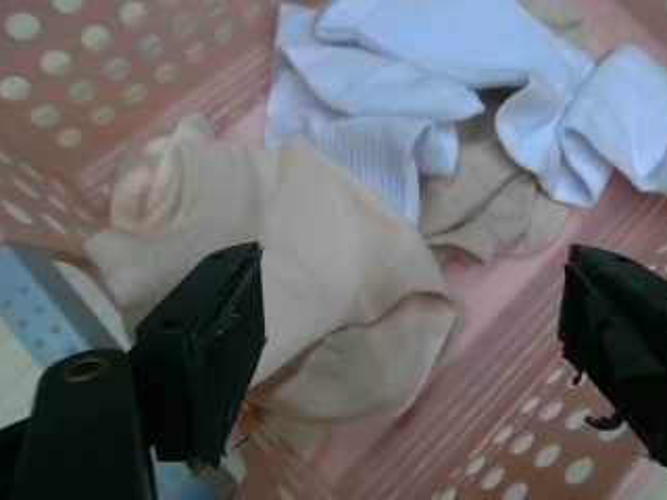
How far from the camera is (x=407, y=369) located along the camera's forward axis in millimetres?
154

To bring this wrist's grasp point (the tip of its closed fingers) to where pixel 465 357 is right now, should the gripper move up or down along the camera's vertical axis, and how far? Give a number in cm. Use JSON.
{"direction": "down", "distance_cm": 3.8}

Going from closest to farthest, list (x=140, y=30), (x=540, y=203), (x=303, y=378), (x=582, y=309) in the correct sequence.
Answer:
(x=582, y=309) → (x=303, y=378) → (x=140, y=30) → (x=540, y=203)

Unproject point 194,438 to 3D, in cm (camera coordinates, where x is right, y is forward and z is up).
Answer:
(-2.1, 7.0, -2.8)

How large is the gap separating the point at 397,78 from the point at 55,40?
11.5 cm

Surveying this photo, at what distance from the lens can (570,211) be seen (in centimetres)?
20.0

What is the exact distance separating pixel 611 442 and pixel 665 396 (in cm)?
6.7

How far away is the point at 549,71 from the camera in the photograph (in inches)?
7.40

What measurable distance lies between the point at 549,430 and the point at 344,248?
9.3 cm

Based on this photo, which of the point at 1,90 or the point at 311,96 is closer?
the point at 1,90

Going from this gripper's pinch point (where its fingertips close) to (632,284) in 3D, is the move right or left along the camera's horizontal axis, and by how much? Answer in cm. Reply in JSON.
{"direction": "right", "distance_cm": 3.3}

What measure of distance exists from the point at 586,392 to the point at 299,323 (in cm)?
9.9

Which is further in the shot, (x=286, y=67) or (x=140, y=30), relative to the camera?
(x=286, y=67)

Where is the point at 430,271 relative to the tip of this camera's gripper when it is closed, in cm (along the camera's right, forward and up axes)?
(1.4, 4.2, 0.0)

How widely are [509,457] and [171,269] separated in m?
0.127

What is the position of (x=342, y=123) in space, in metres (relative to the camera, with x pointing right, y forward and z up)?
(0.004, 0.178, 0.050)

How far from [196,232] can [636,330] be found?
12.2cm

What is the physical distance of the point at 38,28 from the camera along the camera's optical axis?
0.145m

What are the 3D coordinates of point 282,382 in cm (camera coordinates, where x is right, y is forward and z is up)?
(-1.6, 14.5, -4.2)

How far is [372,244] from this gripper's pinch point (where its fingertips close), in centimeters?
5.3

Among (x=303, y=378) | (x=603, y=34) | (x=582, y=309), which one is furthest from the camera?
(x=603, y=34)

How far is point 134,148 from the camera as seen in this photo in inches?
7.53

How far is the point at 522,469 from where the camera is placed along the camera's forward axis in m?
0.139

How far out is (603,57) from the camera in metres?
0.218

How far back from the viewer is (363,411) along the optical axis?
0.148m

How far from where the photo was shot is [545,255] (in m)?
0.197

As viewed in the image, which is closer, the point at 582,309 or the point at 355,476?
the point at 582,309
